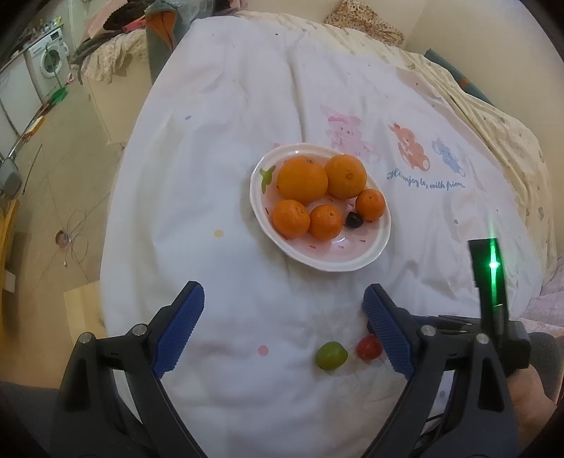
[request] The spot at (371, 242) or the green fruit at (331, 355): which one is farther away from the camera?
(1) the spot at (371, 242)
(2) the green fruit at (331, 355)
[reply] (1)
